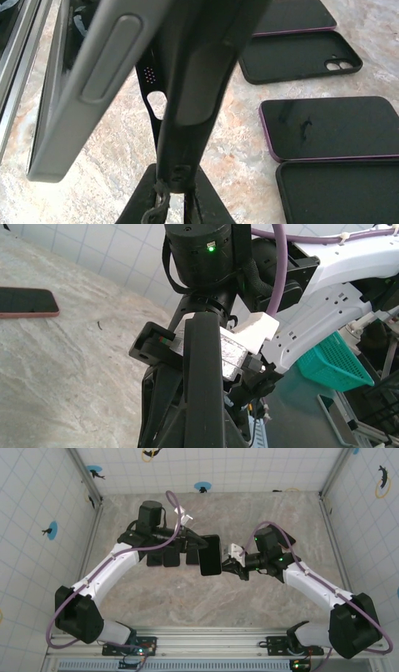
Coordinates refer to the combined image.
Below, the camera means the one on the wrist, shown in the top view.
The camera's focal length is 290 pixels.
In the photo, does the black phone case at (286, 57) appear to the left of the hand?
no

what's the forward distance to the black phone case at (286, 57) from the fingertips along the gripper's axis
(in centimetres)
26 centimetres

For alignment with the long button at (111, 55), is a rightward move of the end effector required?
no

